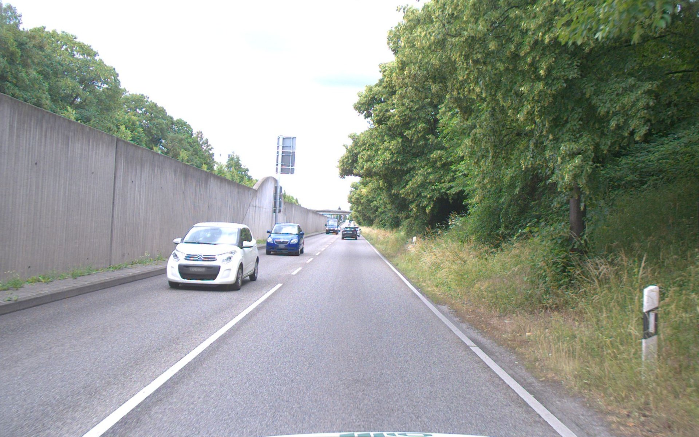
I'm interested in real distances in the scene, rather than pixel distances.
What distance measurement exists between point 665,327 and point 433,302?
6698 mm

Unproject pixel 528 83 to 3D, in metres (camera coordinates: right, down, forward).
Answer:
(2.49, -1.80, 8.46)

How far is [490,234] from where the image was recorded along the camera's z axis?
708 inches

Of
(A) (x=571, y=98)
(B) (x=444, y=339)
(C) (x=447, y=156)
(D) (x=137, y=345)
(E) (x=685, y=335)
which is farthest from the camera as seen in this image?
(C) (x=447, y=156)

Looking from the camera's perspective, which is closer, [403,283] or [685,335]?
[685,335]

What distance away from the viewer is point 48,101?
2255 inches

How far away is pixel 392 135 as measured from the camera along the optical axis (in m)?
30.2

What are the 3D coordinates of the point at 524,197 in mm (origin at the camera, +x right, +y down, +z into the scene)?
(4912, -474, 17047)

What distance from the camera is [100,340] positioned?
723 cm

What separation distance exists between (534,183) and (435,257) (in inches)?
156

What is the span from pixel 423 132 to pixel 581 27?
2306 cm

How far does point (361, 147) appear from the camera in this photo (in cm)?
3070

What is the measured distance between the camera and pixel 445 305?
474 inches

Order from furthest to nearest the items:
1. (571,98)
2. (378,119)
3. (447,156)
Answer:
(378,119)
(447,156)
(571,98)

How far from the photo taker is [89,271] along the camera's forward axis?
1350 centimetres

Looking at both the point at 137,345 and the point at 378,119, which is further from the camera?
the point at 378,119

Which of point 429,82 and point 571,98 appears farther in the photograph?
point 429,82

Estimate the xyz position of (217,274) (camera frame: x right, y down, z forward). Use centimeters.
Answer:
(-313, 130, 1339)

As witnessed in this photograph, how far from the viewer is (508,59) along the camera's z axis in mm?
8808

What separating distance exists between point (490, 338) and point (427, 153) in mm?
21311

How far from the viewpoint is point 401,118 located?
2813cm

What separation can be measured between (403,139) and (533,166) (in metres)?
20.9

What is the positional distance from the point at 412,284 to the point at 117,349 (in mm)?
10424
